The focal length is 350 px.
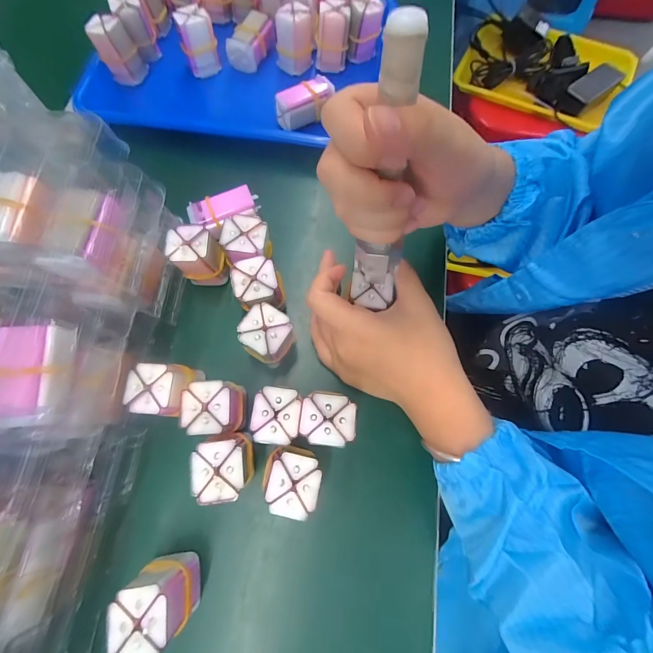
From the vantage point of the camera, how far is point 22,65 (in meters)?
0.467

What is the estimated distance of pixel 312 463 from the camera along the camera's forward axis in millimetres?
230

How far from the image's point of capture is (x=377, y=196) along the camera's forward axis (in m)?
0.168

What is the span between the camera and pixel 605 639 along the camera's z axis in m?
0.200

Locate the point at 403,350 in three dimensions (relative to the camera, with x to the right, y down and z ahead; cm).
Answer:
(5.2, 1.5, 24.9)

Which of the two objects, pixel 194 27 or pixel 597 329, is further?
pixel 194 27

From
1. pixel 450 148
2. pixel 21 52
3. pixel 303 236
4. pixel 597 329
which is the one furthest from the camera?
pixel 21 52

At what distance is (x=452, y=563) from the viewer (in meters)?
0.347

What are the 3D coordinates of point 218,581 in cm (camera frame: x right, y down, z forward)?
(-7.8, 18.1, 27.1)

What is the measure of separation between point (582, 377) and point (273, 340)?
21.1cm

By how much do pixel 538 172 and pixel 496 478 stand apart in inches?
7.73

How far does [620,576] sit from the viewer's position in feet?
0.688

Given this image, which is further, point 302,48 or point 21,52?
point 21,52

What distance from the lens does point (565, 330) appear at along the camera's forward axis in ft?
0.798

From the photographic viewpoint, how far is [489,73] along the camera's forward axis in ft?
2.294

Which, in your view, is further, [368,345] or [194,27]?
[194,27]

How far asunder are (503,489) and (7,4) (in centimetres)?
78.3

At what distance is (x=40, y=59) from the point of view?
0.471 metres

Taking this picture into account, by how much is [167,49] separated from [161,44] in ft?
0.045

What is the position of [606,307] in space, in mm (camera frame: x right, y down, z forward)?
(166, -13, 218)

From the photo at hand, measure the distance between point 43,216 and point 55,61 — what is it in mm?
461

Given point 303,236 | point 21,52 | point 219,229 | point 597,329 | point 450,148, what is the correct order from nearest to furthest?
point 450,148, point 597,329, point 219,229, point 303,236, point 21,52

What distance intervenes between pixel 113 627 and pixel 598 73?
1048mm
